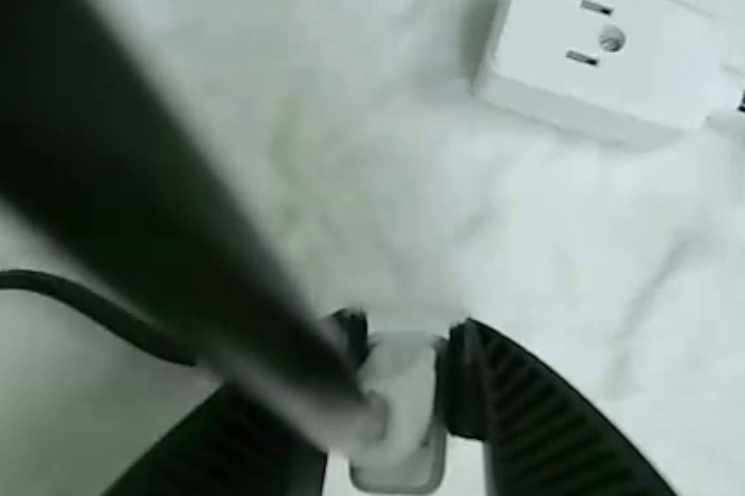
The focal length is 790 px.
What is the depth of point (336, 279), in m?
0.183
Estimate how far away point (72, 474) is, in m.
0.171
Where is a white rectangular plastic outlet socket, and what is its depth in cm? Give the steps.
Position in the image: (594, 54)
Opposite edges: (494, 22), (737, 103)
Size in the image = √((737 − 494)² + (103 − 22)²) = 256 px
True size ≈ 6.0 cm
Depth = focal length × true size / size in the image = 790 × 6.0 / 256 = 18.5 cm
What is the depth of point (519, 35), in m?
0.175
